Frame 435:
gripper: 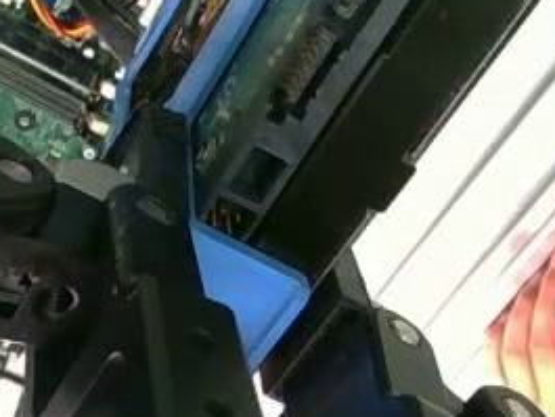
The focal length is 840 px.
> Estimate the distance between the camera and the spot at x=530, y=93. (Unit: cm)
The spot at x=530, y=93 has a depth from the camera of 47.2 cm.
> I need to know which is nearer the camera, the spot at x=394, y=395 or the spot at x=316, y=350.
Comparing the spot at x=394, y=395 with the spot at x=316, y=350, the nearer to the camera is the spot at x=394, y=395.
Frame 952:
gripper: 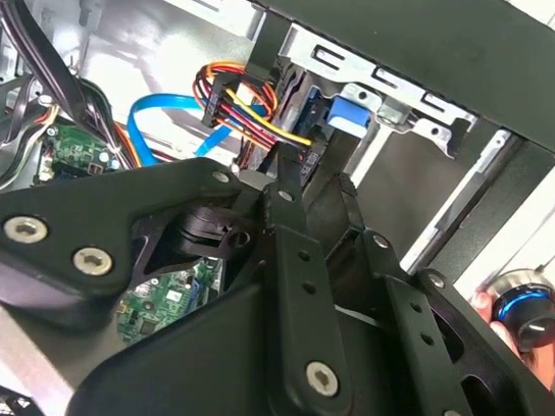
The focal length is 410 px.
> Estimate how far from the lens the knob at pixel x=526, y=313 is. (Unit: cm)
The z-distance from the camera to the knob at pixel x=526, y=313 is 38.5 cm.
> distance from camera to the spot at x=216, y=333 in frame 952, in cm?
Relative to the camera, the spot at x=216, y=333 in frame 952 sits at a depth of 7.1 cm.
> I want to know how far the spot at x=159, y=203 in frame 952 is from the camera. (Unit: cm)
From where the picture was taken, the spot at x=159, y=203 in frame 952 is about 8.8 cm away.
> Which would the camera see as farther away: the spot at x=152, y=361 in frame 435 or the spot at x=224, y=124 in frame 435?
Seen from the camera, of the spot at x=152, y=361 in frame 435 and the spot at x=224, y=124 in frame 435 the further one is the spot at x=224, y=124 in frame 435.
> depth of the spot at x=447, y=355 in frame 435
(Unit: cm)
Looking through the camera, the spot at x=447, y=355 in frame 435 is about 54.9 cm away.
